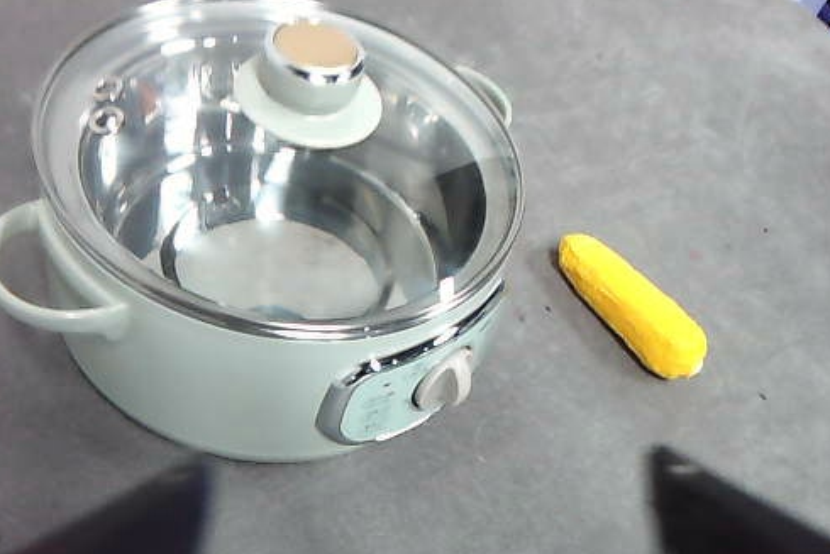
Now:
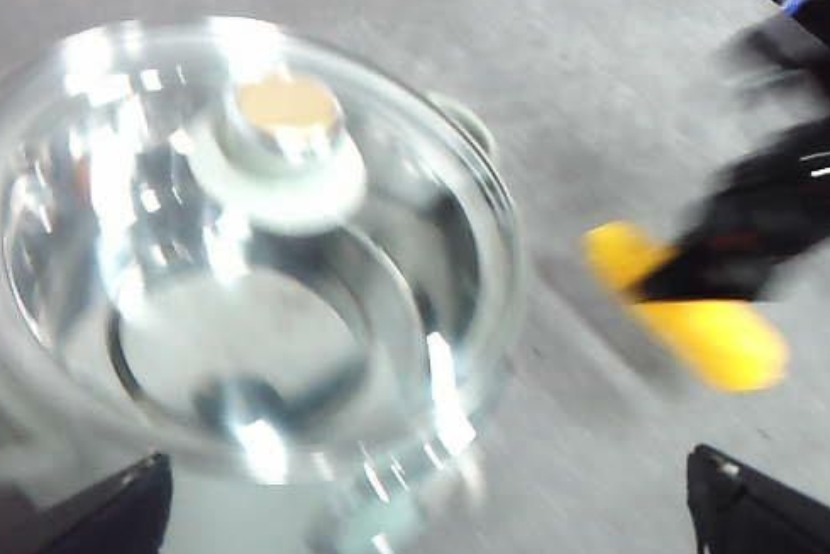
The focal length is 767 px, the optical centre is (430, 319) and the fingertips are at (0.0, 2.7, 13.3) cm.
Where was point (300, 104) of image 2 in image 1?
[327, 49]
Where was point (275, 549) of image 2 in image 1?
[291, 418]
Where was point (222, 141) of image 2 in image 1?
[260, 74]
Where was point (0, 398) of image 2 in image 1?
[72, 272]
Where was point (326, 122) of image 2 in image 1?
[349, 66]
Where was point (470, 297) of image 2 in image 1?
[474, 232]
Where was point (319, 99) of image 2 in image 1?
[344, 45]
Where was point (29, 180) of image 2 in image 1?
[106, 113]
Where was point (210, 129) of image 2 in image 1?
[252, 67]
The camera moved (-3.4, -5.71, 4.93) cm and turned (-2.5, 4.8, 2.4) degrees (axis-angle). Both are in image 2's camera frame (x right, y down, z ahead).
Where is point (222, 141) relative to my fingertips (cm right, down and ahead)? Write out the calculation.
Same point in image 1: (260, 74)
Lens distortion: small
With the camera's turn undone = (260, 74) rotated by (2.5, -4.8, -2.4) degrees = (177, 39)
Shift in y = 39 - 141 = -102 px
Pixels from centre = 39 - 319 = -280 px
Depth = (focal length · move down - pixels from centre · move ahead) / shift = (767 · (-5.71) - (-280) · 4.93) / (-102) = (-4379.57 - (-1380.4)) / (-102) = -2999.17 / (-102) = 29.4 cm
Right of the camera = (x - centre x) · depth / focal length = (222 - 430) · 29.4 / 767 = -8.0 cm
Down from the camera = (y - centre y) · depth / focal length = (141 - 319) · 29.4 / 767 = -6.8 cm
From the fingertips = (right, down, depth) - fingertips = (-8.0, -6.8, 29.4) - (0.0, 2.7, 13.3) = (-8.0, -9.5, 16.1) cm
Between the fingers? no
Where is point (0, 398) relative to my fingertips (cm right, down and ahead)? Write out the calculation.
Same point in image 1: (72, 272)
Lens distortion: small
With the camera's turn undone = (72, 272) rotated by (2.5, -4.8, -2.4) degrees = (-13, 253)
Shift in y = 253 - 398 = -145 px
Pixels from centre = 253 - 319 = -66 px
Depth = (focal length · move down - pixels from centre · move ahead) / shift = (767 · (-5.71) - (-66) · 4.93) / (-145) = (-4379.57 - (-325.38)) / (-145) = -4054.19 / (-145) = 28.0 cm
Right of the camera = (x - centre x) · depth / focal length = (0 - 430) · 28.0 / 767 = -15.7 cm
Down from the camera = (y - centre y) · depth / focal length = (398 - 319) · 28.0 / 767 = 2.9 cm
From the fingertips = (right, down, depth) - fingertips = (-15.7, 2.9, 28.0) - (0.0, 2.7, 13.3) = (-15.7, 0.2, 14.7) cm
Between the fingers? no
